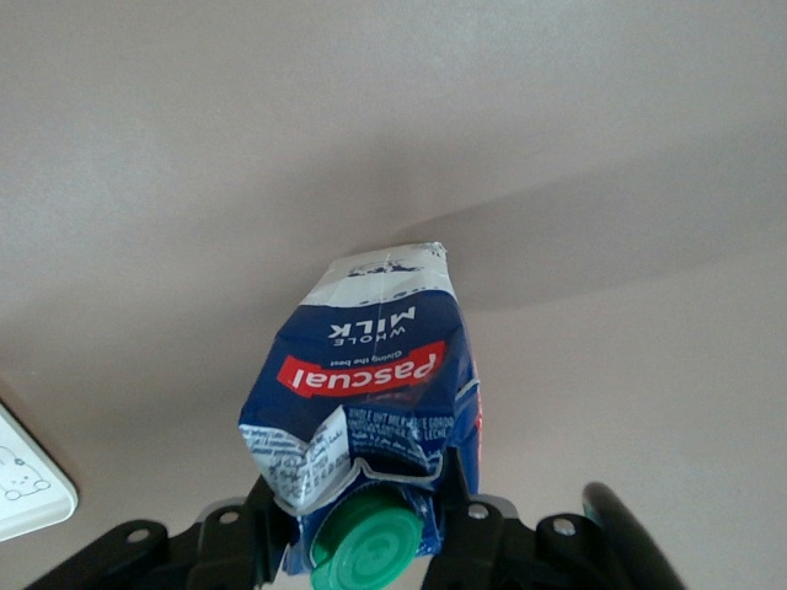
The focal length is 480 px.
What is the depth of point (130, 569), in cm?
9.7
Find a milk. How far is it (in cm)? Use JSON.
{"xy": [363, 381], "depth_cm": 13.2}
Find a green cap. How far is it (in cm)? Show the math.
Pixel: (365, 554)
Opposite edges: (315, 538), (418, 538)
Span in pixels = 418 - 315 = 103 px
Physical span ≈ 2.8 cm
Depth = focal length · physical span / span in pixels = 480 · 2.8 / 103 = 13.0 cm
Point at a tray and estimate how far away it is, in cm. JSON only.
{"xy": [25, 484], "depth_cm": 48.6}
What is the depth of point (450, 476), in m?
0.13
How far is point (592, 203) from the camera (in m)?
0.33
